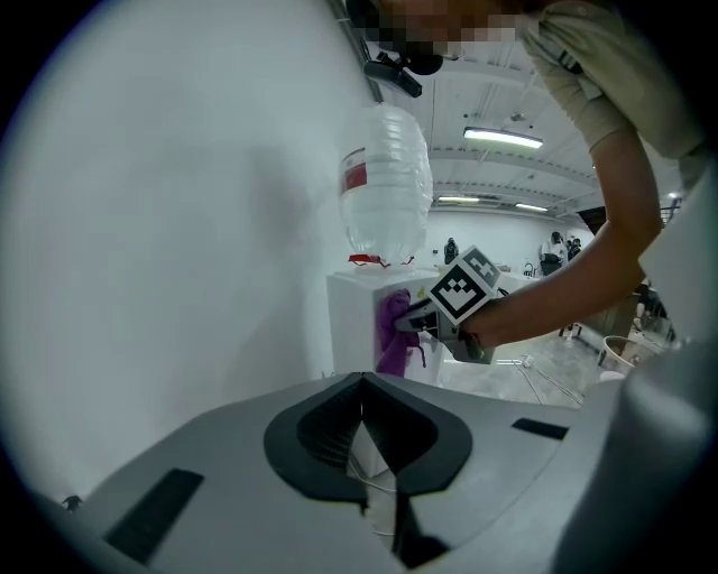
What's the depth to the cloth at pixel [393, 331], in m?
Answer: about 0.336 m
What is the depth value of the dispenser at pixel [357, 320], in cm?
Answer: about 40.2 cm
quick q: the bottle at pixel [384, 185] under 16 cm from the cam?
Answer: no
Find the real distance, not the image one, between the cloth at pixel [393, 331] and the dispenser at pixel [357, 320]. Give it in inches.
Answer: about 3.9 in
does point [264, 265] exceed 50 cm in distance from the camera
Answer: no
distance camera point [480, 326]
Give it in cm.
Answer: about 21.6 cm
